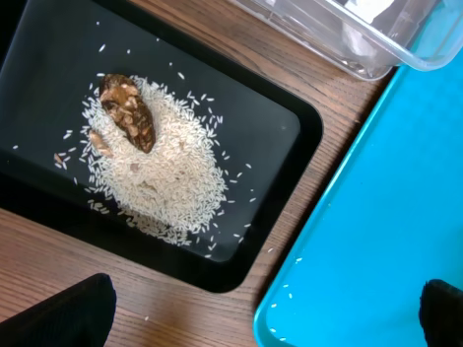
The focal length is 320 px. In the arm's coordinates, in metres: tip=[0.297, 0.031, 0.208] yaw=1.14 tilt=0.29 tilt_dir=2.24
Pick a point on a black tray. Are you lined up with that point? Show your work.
Black tray: at (30, 59)
Spot straight below the gripper: (237, 169)
Offset right in the picture ≈ -0.169 m
Offset up in the picture ≈ 0.094 m
Picture right, in the arm's axes = (cos(yaw), sin(yaw)) = (cos(1.14), sin(1.14)) = (0.418, 0.909)
Picture up, in the arm's axes = (-sin(yaw), cos(yaw)) = (-0.909, 0.418)
Move = offset right · picture right + offset up · picture up = -0.169 · (0.418, 0.909) + 0.094 · (-0.909, 0.418) = (-0.156, -0.114) m
Goal = tip + move = (0.297, 0.031) + (-0.156, -0.114) = (0.141, -0.083) m
Distance to move = √((-0.156)² + (-0.114)²) = 0.193 m
Lined up (within 0.02 m)? 0.193 ≥ 0.02, so no
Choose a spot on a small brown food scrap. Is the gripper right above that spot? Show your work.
Small brown food scrap: at (124, 106)
Spot straight below the gripper: (237, 169)
Offset right in the picture ≈ -0.091 m
Offset up in the picture ≈ 0.056 m
Picture right, in the arm's axes = (cos(yaw), sin(yaw)) = (cos(1.14), sin(1.14)) = (0.418, 0.909)
Picture up, in the arm's axes = (-sin(yaw), cos(yaw)) = (-0.909, 0.418)
Move = offset right · picture right + offset up · picture up = -0.091 · (0.418, 0.909) + 0.056 · (-0.909, 0.418) = (-0.089, -0.059) m
Goal = tip + move = (0.297, 0.031) + (-0.089, -0.059) = (0.208, -0.028) m
Distance to move = √((-0.089)² + (-0.059)²) = 0.107 m
Lined up (within 0.02 m)? 0.107 ≥ 0.02, so no
